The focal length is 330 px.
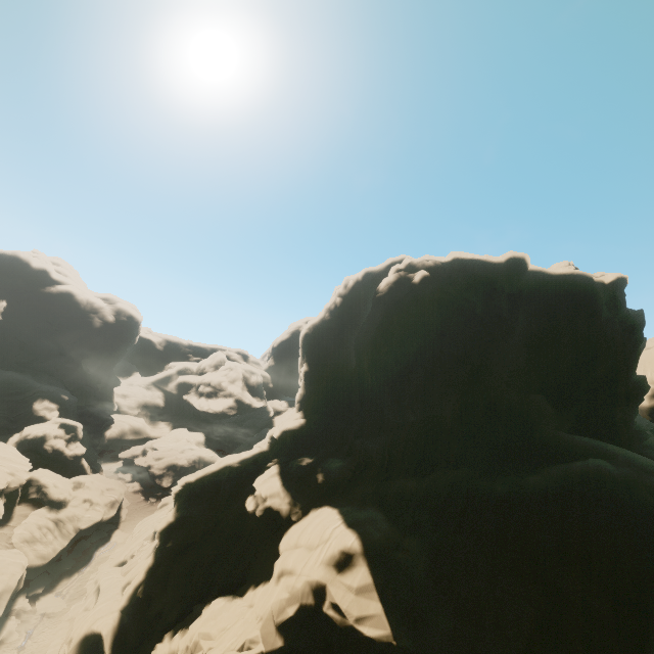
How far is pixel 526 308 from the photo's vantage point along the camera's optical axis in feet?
109

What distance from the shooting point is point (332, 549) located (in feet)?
72.6

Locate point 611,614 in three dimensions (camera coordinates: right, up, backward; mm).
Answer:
(16876, -17058, -19391)

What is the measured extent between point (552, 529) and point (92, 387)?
8080cm

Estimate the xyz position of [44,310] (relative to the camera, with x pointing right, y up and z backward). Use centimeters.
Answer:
(-5962, 356, -6900)

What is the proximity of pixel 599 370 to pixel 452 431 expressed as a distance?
15.5 meters

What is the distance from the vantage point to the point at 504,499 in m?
24.7

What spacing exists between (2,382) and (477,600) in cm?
7268

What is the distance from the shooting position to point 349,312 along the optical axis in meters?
35.0

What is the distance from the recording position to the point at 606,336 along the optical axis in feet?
104

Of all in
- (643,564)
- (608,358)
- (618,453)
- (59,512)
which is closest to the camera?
(643,564)

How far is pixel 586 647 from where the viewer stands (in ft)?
61.2

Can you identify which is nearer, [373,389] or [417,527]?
[417,527]

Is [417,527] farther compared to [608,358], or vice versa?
[608,358]

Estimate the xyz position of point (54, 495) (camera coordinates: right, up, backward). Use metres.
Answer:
(-34.48, -21.29, -41.41)

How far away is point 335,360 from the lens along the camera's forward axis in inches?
1379

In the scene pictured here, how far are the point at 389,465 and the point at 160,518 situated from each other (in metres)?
32.4

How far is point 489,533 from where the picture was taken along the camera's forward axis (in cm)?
2327

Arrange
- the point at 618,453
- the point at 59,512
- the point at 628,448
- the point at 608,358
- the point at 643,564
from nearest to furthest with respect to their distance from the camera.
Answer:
the point at 643,564 → the point at 618,453 → the point at 628,448 → the point at 608,358 → the point at 59,512

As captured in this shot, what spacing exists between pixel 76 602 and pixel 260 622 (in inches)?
1113

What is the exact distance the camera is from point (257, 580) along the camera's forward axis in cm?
2452

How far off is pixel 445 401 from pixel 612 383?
617 inches

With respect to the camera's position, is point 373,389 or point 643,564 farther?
point 373,389
